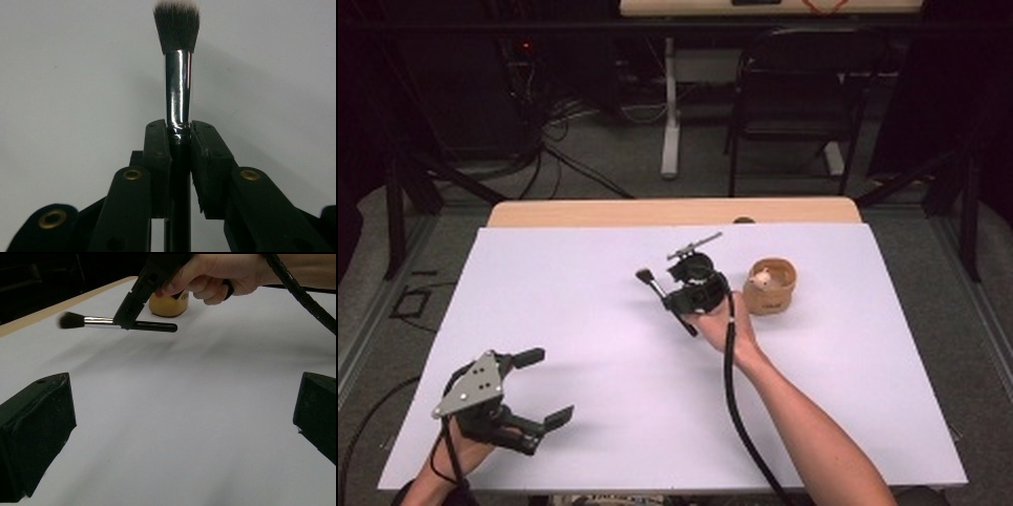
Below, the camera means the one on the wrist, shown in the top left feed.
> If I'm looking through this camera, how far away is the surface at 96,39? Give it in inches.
The surface at 96,39 sits about 7.9 inches away.
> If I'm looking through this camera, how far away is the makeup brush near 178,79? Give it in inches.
The makeup brush near 178,79 sits about 3.6 inches away.
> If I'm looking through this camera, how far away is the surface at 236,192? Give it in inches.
The surface at 236,192 sits about 2.5 inches away.
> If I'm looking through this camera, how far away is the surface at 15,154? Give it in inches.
The surface at 15,154 sits about 6.7 inches away.
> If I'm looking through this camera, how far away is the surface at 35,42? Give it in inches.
The surface at 35,42 sits about 8.3 inches away.
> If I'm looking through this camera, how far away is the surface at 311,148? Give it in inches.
The surface at 311,148 sits about 5.7 inches away.
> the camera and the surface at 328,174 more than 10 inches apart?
nope
